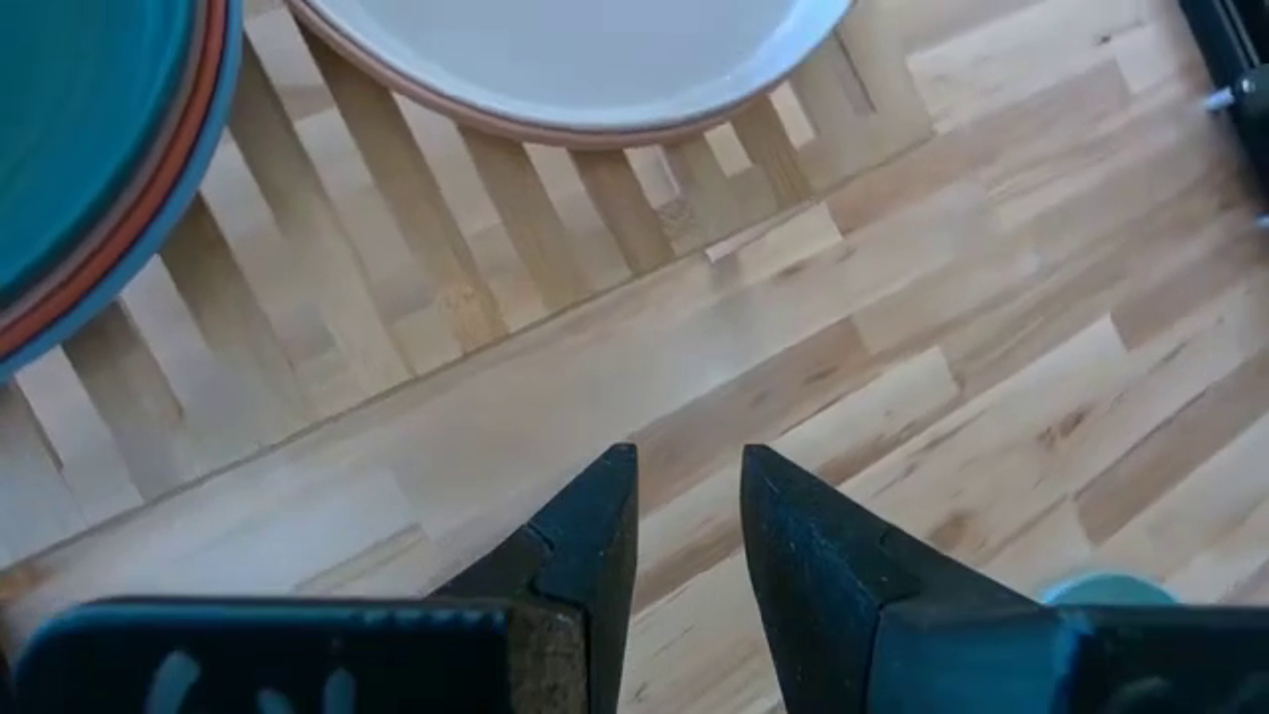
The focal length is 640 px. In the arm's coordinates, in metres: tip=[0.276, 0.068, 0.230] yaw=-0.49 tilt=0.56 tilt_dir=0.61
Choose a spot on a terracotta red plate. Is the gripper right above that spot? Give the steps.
Terracotta red plate: at (42, 306)
Spot straight below the gripper: (534, 462)
Gap right in the picture ≈ -0.120 m
Gap up in the picture ≈ 0.032 m
Picture right, in the arm's axes = (cos(yaw), sin(yaw)) = (cos(-0.49), sin(-0.49)) = (0.882, -0.471)
Picture up, in the arm's axes = (-sin(yaw), cos(yaw)) = (0.471, 0.882)
Move = gap right × picture right + gap up × picture up = -0.120 × (0.882, -0.471) + 0.032 × (0.471, 0.882) = (-0.091, 0.085) m
Goal = tip + move = (0.276, 0.068) + (-0.091, 0.085) = (0.185, 0.153) m
Length of the move = √((-0.091)² + 0.085²) = 0.125 m
Lined up (within 0.02 m)? 0.125 ≥ 0.02, so no
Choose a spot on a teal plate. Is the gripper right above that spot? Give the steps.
Teal plate: at (94, 52)
Spot straight below the gripper: (534, 462)
Gap right in the picture ≈ -0.112 m
Gap up in the picture ≈ 0.082 m
Picture right, in the arm's axes = (cos(yaw), sin(yaw)) = (cos(-0.49), sin(-0.49)) = (0.882, -0.471)
Picture up, in the arm's axes = (-sin(yaw), cos(yaw)) = (0.471, 0.882)
Move = gap right × picture right + gap up × picture up = -0.112 × (0.882, -0.471) + 0.082 × (0.471, 0.882) = (-0.060, 0.125) m
Goal = tip + move = (0.276, 0.068) + (-0.060, 0.125) = (0.216, 0.193) m
Length of the move = √((-0.060)² + 0.125²) = 0.139 m
Lined up (within 0.02 m)? 0.139 ≥ 0.02, so no
